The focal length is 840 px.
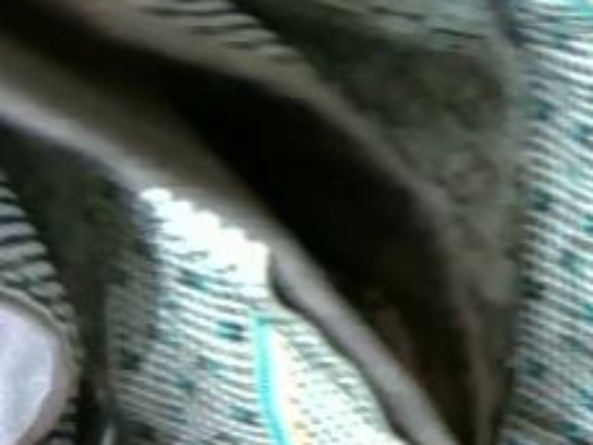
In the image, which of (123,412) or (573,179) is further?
(123,412)

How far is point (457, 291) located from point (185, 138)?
0.032 meters

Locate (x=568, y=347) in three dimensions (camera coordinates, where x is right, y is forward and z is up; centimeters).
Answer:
(2.7, 8.1, -1.3)

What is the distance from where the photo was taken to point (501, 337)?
0.088 m

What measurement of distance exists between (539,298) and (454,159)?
1.7cm

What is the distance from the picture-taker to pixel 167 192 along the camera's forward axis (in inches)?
3.44

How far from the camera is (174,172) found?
86 mm

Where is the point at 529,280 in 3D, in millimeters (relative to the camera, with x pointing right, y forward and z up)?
(24, 84, -6)

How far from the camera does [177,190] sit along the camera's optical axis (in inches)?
3.42

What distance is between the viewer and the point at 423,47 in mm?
84

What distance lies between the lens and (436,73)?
8.5cm

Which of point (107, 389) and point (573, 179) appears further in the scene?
point (107, 389)

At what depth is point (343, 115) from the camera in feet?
0.289

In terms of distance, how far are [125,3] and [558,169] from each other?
0.141ft

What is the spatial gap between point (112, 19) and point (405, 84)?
0.028 metres

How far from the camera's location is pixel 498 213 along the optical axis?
0.086m

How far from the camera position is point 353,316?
8.9 centimetres

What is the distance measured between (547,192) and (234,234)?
3.1cm

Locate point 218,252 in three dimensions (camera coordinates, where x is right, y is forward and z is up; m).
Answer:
(-0.007, 0.088, -0.003)
